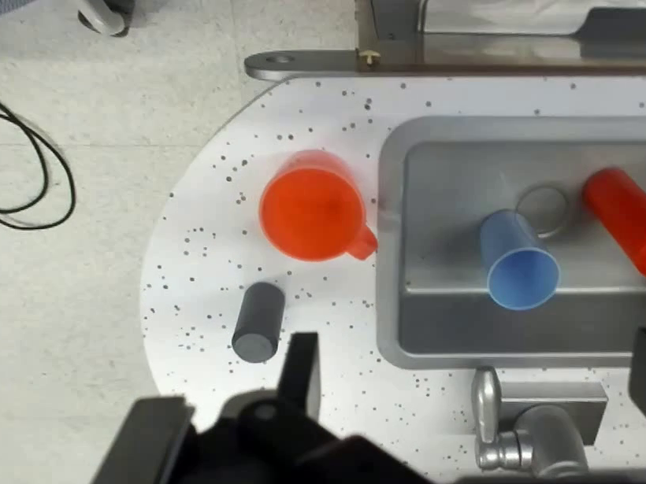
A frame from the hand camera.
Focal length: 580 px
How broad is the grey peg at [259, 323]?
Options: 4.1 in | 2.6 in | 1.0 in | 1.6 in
1.0 in

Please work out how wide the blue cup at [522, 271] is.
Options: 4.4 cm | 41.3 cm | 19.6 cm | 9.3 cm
4.4 cm

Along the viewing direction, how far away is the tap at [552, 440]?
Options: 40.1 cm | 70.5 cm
40.1 cm

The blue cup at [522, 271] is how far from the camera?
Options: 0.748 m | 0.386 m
0.386 m

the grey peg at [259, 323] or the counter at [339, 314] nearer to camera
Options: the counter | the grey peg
the grey peg

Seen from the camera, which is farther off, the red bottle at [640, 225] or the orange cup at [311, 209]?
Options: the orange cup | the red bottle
the red bottle

